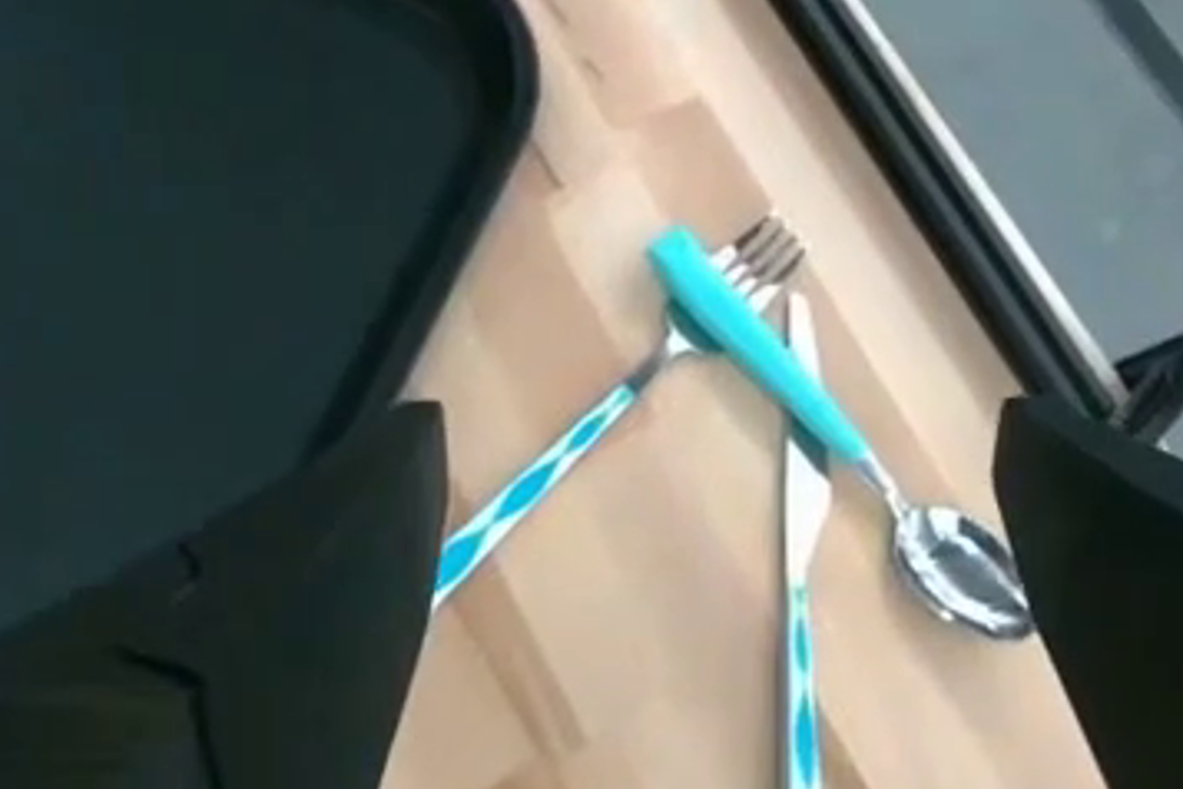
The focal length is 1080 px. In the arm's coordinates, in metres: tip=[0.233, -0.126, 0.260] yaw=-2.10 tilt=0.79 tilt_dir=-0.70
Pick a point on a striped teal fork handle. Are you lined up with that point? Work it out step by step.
Striped teal fork handle: at (472, 542)
Going straight down, the gripper lands at: (535, 657)
Offset right in the picture ≈ -0.024 m
Offset up in the picture ≈ 0.037 m
Picture right, in the arm's axes = (cos(yaw), sin(yaw)) = (cos(-2.10), sin(-2.10)) = (-0.505, -0.863)
Picture up, in the arm's axes = (-sin(yaw), cos(yaw)) = (0.863, -0.505)
Move = offset right × picture right + offset up × picture up = -0.024 × (-0.505, -0.863) + 0.037 × (0.863, -0.505) = (0.044, 0.002) m
New position = tip + move = (0.233, -0.126) + (0.044, 0.002) = (0.277, -0.124) m
Distance to move = √(0.044² + 0.002²) = 0.044 m
Lined up (within 0.02 m)? 0.044 ≥ 0.02, so no
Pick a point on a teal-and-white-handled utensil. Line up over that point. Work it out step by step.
Teal-and-white-handled utensil: at (952, 558)
Going straight down, the gripper lands at: (535, 657)
Offset right in the picture ≈ 0.147 m
Offset up in the picture ≈ 0.035 m
Picture right, in the arm's axes = (cos(yaw), sin(yaw)) = (cos(-2.10), sin(-2.10)) = (-0.505, -0.863)
Picture up, in the arm's axes = (-sin(yaw), cos(yaw)) = (0.863, -0.505)
Move = offset right × picture right + offset up × picture up = 0.147 × (-0.505, -0.863) + 0.035 × (0.863, -0.505) = (-0.044, -0.145) m
New position = tip + move = (0.233, -0.126) + (-0.044, -0.145) = (0.189, -0.271) m
Distance to move = √((-0.044)² + (-0.145)²) = 0.152 m
Lined up before the move (within 0.02 m)? 0.152 ≥ 0.02, so no
